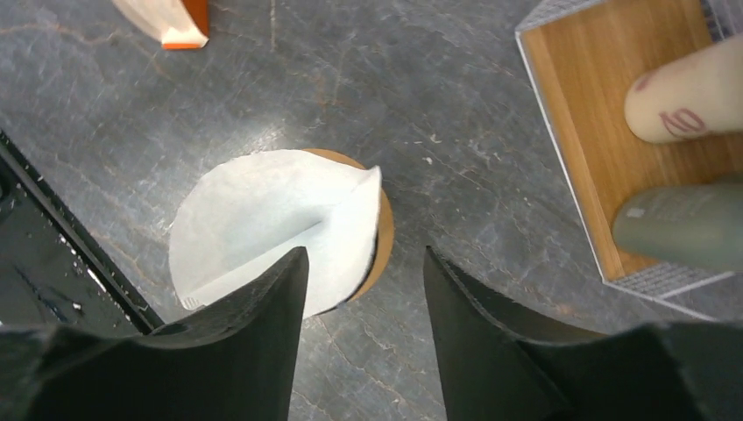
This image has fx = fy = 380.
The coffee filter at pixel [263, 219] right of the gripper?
no

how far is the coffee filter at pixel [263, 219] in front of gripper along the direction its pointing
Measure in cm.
4.0

